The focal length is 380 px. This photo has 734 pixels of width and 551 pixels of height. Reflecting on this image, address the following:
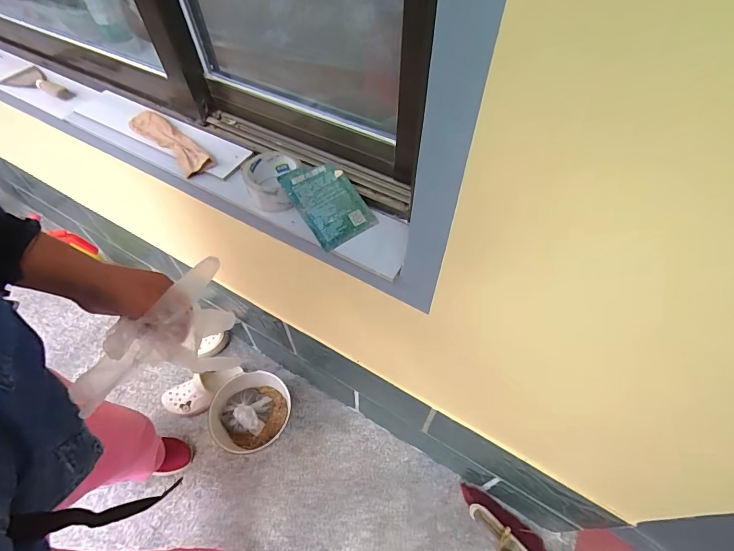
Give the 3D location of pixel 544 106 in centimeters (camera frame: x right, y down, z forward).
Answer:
(19.6, -18.6, 42.3)

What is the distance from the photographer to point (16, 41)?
0.884 meters

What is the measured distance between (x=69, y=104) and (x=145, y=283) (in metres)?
0.595

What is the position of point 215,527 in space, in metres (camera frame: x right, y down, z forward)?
(-0.403, 0.668, 1.020)

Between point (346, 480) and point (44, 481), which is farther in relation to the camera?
point (346, 480)

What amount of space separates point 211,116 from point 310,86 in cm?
23.8

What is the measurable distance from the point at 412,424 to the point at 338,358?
0.264m

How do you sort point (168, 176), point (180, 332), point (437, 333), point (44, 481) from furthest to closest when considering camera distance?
1. point (437, 333)
2. point (168, 176)
3. point (180, 332)
4. point (44, 481)

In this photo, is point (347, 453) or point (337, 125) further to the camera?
point (347, 453)

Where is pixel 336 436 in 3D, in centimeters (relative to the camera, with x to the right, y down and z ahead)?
(-9.2, 47.9, 114.5)

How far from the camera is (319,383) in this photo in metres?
1.206

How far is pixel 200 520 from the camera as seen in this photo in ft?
3.384

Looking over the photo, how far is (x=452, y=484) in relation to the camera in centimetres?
107.0

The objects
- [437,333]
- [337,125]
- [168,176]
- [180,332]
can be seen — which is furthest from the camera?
[437,333]

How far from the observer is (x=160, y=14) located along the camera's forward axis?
584 mm

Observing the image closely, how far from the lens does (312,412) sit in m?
1.183

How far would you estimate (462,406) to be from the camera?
78.9cm

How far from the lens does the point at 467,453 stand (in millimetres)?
904

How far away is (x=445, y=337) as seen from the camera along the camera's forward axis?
765 mm

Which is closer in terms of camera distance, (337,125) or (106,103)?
(337,125)

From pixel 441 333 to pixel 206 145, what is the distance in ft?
1.851

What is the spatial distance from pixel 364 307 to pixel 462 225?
0.297 meters

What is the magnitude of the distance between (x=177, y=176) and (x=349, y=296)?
0.403 metres
